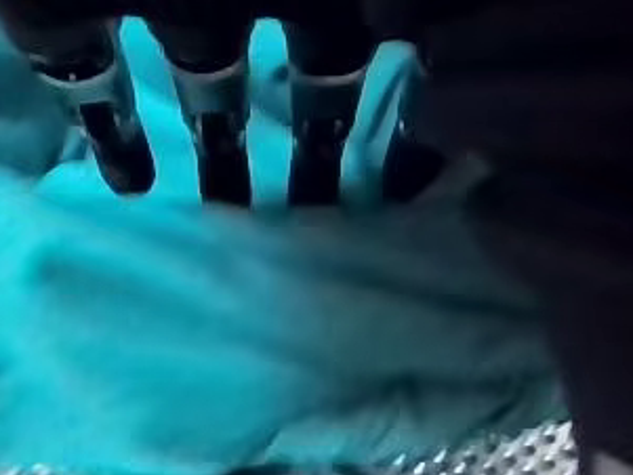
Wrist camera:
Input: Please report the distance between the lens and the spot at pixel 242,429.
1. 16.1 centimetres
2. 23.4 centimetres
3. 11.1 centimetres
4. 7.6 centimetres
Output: 1
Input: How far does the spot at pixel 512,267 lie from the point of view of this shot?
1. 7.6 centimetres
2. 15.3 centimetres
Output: 1
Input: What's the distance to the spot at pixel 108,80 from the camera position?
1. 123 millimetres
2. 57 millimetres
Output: 1
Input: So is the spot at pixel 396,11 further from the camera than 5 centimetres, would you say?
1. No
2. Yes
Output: 2
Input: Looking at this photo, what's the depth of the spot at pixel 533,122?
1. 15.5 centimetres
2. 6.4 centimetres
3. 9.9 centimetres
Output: 2
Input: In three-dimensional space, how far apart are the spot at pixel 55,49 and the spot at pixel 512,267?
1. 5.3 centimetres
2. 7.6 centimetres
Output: 2
